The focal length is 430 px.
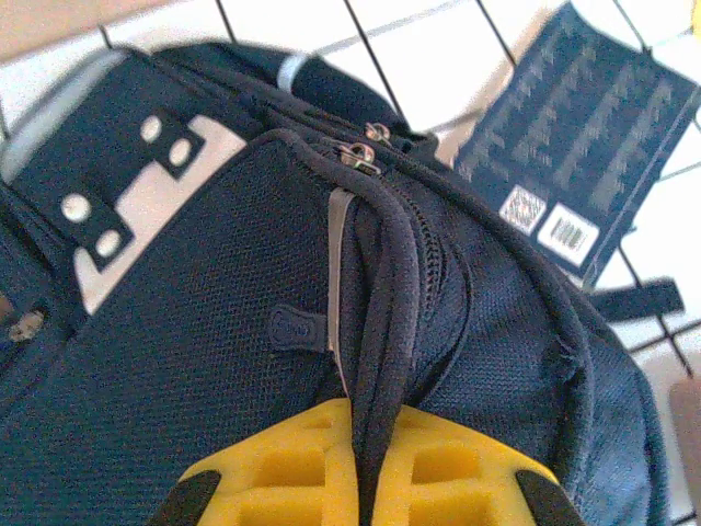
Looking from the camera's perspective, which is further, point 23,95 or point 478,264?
point 23,95

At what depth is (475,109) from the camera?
0.332m

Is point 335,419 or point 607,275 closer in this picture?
point 335,419

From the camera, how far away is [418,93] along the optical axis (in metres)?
0.337

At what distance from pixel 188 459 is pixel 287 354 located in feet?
0.159

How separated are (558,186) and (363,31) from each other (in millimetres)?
198

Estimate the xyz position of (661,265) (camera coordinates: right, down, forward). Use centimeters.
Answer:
(21.7, 0.0, 29.8)

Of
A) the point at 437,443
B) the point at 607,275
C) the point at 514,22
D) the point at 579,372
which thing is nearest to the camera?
the point at 437,443

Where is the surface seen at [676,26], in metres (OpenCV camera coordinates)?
(0.259, -0.188, 0.339)

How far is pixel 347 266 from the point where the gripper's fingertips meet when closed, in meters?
0.034

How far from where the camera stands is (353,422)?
0.252ft

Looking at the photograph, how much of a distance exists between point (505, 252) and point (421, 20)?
0.308 meters

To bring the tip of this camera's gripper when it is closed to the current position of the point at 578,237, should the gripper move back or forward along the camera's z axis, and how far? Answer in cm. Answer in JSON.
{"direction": "forward", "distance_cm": 20.2}

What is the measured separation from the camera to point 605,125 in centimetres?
31.2

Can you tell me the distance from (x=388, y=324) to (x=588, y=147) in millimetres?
297

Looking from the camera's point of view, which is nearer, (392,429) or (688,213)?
(392,429)

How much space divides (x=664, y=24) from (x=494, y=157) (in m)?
0.188

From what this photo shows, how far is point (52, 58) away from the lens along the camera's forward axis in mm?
360

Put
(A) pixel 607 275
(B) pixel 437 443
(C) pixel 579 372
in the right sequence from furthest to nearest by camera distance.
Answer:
(A) pixel 607 275 → (C) pixel 579 372 → (B) pixel 437 443

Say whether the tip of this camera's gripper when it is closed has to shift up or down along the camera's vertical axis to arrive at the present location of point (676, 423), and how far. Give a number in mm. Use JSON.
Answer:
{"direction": "down", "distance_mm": 66}

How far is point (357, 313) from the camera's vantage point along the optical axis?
0.293 feet

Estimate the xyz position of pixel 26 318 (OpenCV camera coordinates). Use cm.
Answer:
(-20.8, 3.4, 27.8)

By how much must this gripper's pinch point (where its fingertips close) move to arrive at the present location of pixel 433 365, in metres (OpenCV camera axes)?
(0.018, -0.011, 0.008)

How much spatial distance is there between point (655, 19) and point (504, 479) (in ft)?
1.388

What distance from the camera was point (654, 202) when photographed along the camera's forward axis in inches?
12.16

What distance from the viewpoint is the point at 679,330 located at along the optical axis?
288 mm

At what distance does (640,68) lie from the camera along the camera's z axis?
0.322 m
